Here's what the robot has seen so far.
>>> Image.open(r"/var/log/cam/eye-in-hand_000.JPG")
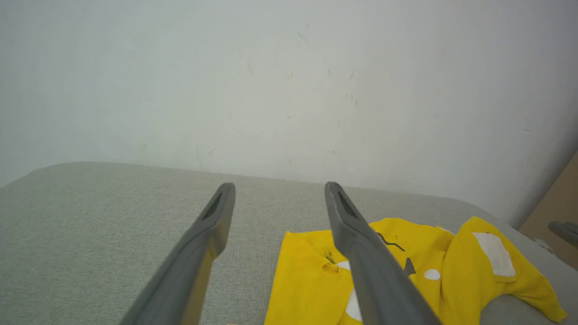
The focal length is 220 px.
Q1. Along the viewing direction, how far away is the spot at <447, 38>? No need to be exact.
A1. About 58 cm.

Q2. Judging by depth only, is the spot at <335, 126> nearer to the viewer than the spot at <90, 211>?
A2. No.

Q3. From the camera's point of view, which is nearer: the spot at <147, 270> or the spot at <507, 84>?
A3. The spot at <147, 270>.

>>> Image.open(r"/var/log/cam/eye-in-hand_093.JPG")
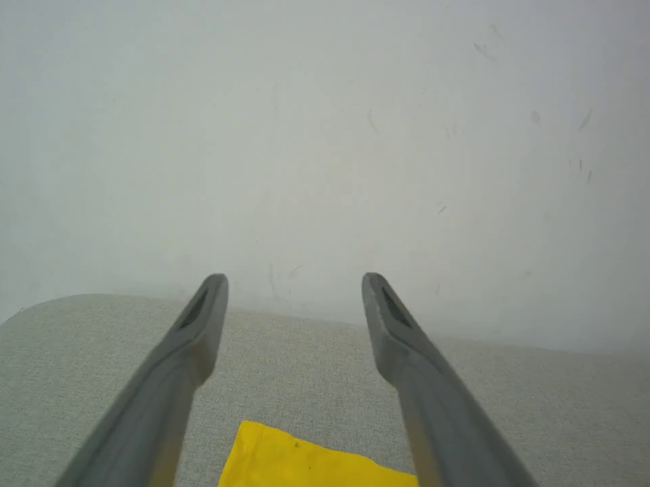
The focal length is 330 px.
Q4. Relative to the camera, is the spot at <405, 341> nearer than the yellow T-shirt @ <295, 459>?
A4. Yes.

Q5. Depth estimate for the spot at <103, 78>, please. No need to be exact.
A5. About 43 cm.

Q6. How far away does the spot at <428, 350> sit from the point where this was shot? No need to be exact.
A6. About 8 cm.

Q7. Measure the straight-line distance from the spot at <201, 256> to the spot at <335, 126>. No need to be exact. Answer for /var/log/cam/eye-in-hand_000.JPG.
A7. About 61 cm.

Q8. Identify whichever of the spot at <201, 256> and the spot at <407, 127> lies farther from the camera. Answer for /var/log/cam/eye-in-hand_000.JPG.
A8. The spot at <407, 127>.

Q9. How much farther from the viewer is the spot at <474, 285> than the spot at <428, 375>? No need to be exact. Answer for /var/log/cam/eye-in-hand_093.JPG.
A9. About 45 cm.

